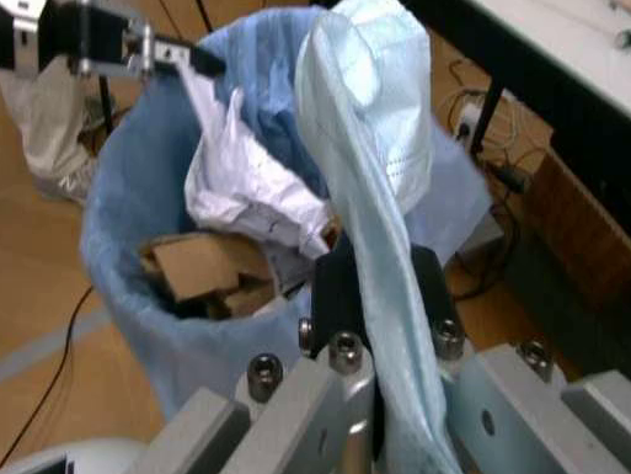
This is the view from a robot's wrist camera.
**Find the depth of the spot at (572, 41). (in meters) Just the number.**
0.316

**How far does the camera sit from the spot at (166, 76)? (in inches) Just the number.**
13.3

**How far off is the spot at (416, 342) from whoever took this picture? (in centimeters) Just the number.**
9.1

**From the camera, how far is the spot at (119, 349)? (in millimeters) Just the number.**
1027

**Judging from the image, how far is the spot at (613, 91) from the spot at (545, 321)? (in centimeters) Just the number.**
94.0

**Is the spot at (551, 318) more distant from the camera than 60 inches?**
nope

